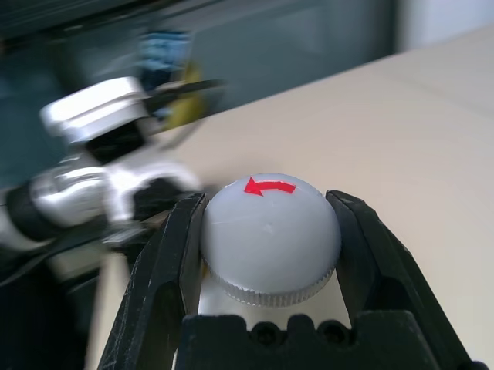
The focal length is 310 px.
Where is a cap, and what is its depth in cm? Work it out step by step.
Position in the image: (269, 234)
Edge pixels: (201, 240), (340, 240)
Size in the image = 340 - 201 = 139 px
True size ~ 4.8 cm
Depth = focal length * true size / size in the image = 310 * 4.8 / 139 = 10.7 cm
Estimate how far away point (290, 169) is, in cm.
45.6
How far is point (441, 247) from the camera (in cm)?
29.3
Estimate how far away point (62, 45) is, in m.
1.01
